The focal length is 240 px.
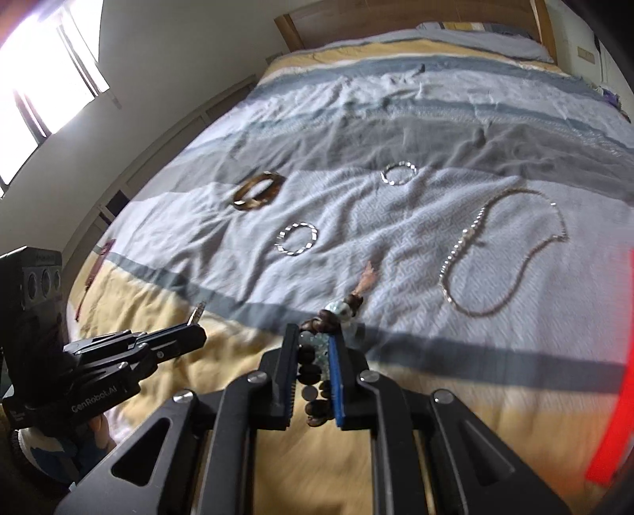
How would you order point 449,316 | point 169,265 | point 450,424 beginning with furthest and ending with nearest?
point 169,265 → point 449,316 → point 450,424

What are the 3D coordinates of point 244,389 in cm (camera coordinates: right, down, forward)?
(-2.3, 4.0, 7.1)

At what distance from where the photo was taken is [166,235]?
0.347m

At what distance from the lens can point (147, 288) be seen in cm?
28.4

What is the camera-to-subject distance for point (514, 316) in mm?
118

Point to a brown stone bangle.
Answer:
[258,190]

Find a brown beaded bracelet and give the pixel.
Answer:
(312, 372)

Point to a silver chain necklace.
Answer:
[503, 253]

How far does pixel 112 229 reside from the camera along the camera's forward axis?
0.578m

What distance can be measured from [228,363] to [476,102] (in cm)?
55.0

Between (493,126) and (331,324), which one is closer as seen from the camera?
(331,324)

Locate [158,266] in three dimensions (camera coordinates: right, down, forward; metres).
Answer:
(-0.224, -0.001, 0.303)

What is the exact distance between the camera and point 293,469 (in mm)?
111

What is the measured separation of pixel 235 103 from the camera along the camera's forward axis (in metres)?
1.522

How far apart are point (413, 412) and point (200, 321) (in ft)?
0.678

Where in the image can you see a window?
[43,59]

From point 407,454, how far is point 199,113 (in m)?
1.857

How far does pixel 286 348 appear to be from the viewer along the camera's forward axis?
0.322ft

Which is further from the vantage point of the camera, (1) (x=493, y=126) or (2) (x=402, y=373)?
(1) (x=493, y=126)

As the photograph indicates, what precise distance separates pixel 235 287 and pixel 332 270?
0.098 metres

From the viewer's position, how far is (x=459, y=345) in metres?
0.125
